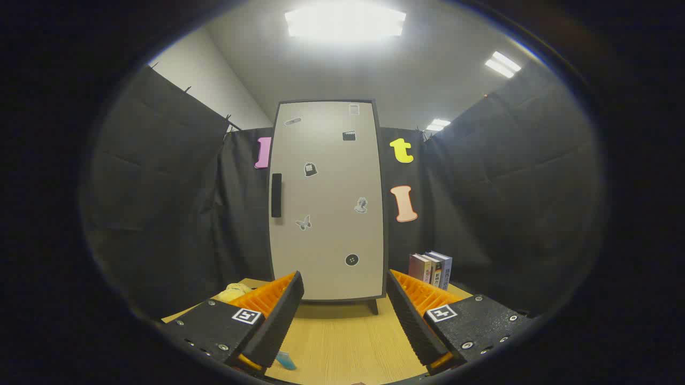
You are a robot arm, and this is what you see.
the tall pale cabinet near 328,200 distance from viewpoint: 51.3 cm
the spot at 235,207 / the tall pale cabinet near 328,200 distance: 105.6 cm
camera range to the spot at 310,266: 48.1 cm
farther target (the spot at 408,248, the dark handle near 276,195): the spot at 408,248
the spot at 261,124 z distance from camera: 270.7 cm
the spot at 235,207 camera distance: 118.0 cm
